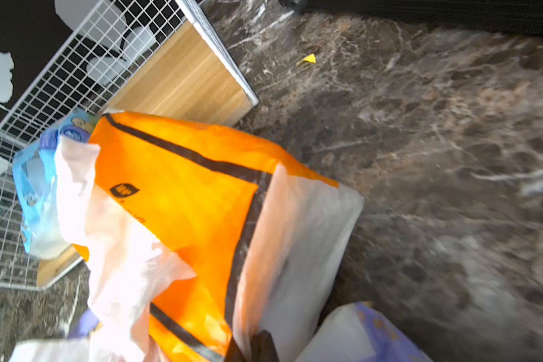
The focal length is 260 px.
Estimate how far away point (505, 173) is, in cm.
12.3
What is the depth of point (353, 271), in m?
0.142
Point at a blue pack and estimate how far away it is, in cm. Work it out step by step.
Pixel: (33, 165)
Endpoints: (29, 254), (58, 121)
Size in the image = √((58 - 29)² + (254 - 121)²) = 136 px
Real size ≈ 14.0 cm
Depth = focal length × real size / size in the image = 260 × 14.0 / 136 = 26.8 cm
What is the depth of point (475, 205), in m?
0.125
